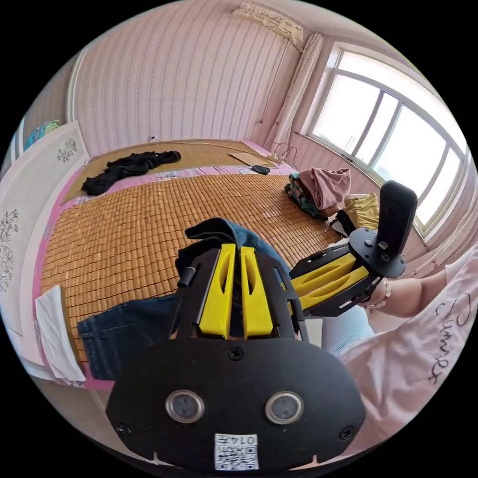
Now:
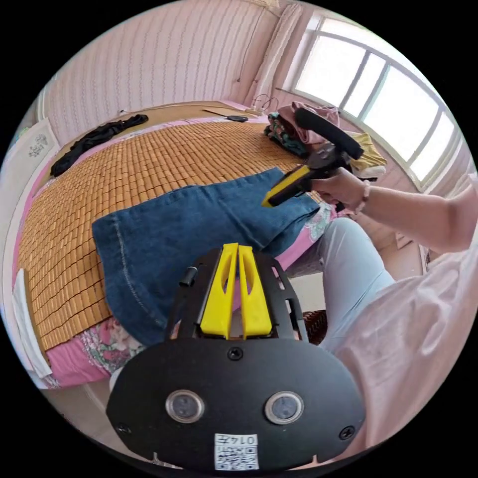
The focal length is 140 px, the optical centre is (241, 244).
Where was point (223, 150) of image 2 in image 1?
[252, 212]
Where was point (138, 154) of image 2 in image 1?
[180, 205]
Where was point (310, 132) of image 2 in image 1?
[324, 199]
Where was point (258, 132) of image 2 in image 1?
[279, 189]
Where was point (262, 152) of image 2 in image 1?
[283, 215]
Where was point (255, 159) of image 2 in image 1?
[278, 224]
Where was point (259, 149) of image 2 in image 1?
[280, 211]
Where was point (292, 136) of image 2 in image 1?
[309, 200]
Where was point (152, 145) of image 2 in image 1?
[190, 197]
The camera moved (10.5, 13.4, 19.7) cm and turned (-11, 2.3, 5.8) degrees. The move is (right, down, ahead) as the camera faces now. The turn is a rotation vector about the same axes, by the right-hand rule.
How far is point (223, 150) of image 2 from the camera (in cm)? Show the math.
In image 1: (252, 212)
Lens distortion: too large to triangulate
Estimated depth: about 67.1 cm
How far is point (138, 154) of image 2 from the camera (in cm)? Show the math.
In image 1: (180, 205)
Lens distortion: too large to triangulate
Estimated depth: about 53.4 cm
